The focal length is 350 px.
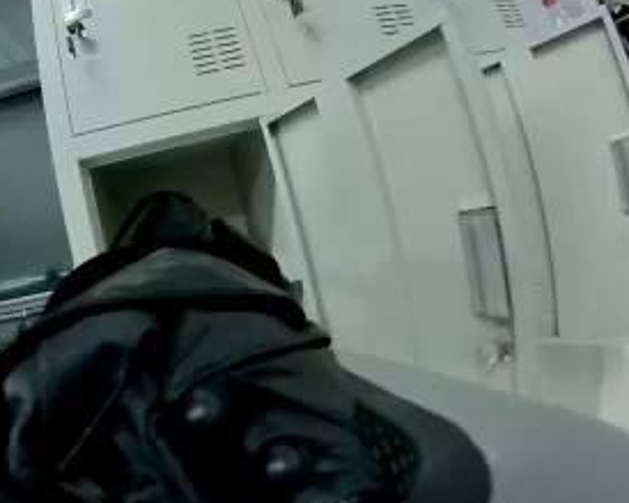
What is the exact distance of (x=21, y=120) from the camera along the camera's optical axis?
0.859 m

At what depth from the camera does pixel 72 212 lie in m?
0.329

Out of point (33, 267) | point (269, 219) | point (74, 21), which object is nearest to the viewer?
point (74, 21)

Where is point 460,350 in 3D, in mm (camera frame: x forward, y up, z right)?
(317, -87, 129)

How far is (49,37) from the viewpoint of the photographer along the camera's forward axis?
0.289m

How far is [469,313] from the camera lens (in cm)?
30.2

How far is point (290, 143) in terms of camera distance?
40.1 cm

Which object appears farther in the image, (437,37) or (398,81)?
(398,81)

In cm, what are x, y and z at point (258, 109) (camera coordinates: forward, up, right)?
(40.1, 17.4, -6.3)

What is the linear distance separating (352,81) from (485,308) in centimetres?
22.3

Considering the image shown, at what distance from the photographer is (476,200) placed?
0.268 m

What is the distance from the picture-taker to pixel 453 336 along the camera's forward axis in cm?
32.0

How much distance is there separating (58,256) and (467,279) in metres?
1.280

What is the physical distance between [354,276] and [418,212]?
0.357 feet

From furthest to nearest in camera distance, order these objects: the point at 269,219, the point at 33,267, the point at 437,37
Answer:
the point at 33,267 > the point at 269,219 > the point at 437,37

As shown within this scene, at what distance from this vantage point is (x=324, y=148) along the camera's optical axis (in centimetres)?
36.1

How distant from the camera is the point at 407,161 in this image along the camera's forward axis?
30.4 centimetres

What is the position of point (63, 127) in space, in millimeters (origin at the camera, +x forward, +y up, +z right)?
(314, 141, -290)

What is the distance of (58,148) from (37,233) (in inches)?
38.02

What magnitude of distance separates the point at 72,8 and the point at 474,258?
20.71 inches

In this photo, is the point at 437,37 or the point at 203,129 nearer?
the point at 437,37

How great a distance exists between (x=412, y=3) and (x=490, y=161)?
39.1cm

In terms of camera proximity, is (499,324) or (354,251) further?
(354,251)
